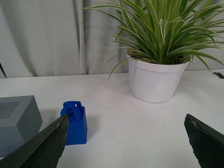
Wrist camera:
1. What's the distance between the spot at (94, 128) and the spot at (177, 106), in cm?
That's roughly 24.8cm.
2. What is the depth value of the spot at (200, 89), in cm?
Looks like 48.7cm.
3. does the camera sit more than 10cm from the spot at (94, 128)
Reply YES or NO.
YES
